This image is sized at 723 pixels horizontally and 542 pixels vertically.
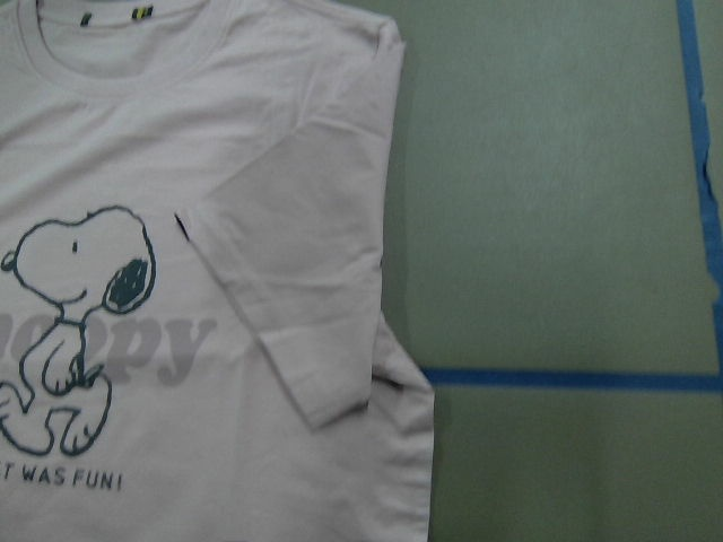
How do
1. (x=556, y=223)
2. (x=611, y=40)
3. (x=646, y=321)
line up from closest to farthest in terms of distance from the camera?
(x=646, y=321), (x=556, y=223), (x=611, y=40)

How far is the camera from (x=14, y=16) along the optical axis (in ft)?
1.416

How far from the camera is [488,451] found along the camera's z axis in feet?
0.951

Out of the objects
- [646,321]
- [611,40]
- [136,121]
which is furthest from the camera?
[136,121]

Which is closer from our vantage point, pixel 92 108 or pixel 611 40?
pixel 611 40

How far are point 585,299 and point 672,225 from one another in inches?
2.65

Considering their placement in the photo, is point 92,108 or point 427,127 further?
point 92,108

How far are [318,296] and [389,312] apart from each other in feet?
0.152

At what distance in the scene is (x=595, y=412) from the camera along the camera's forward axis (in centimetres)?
28.5

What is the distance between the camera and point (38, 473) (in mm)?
327

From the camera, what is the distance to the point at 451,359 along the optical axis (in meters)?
0.305

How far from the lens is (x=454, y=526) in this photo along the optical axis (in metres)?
0.283

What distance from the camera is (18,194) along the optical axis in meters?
0.387

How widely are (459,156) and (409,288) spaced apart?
92 millimetres

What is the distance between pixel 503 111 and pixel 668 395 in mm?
194

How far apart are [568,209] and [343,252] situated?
14.0 centimetres

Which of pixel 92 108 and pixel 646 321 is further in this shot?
pixel 92 108

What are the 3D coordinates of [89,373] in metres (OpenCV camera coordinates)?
(-0.176, 0.067, 0.336)

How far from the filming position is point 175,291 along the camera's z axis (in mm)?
346

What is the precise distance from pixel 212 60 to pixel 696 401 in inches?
15.05

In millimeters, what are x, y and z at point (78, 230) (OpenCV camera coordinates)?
(-201, -27, 370)

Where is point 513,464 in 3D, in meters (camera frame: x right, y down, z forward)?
(0.082, 0.107, 0.286)

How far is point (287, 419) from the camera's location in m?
0.313
